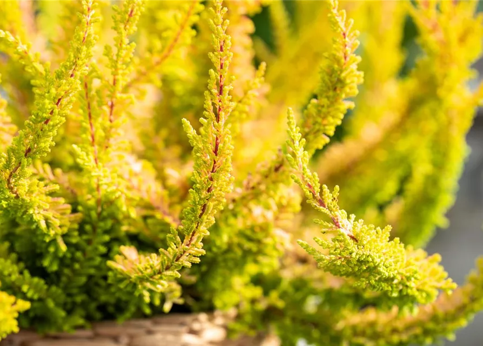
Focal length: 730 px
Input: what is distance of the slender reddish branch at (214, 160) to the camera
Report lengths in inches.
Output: 8.4 inches
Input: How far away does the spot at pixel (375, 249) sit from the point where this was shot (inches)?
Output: 8.4 inches
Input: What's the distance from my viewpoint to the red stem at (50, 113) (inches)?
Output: 8.5 inches
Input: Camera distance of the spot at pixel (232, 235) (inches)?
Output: 10.3 inches
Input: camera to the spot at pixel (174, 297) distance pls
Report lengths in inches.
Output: 10.3 inches
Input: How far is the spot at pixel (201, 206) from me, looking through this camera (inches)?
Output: 8.4 inches
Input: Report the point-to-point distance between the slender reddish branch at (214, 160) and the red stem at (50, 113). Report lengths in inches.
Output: 2.0 inches
